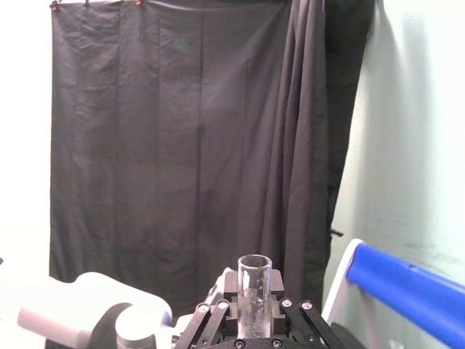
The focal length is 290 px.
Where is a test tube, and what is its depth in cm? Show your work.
Position in the image: (257, 291)
Endpoints: (237, 296), (270, 296)
Apparent span = 270 - 237 = 33 px
Real span ≈ 1.7 cm
Depth = focal length · real span / apparent span = 290 · 1.7 / 33 = 14.9 cm
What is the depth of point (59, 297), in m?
0.406
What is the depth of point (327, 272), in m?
1.340
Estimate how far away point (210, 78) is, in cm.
124.7
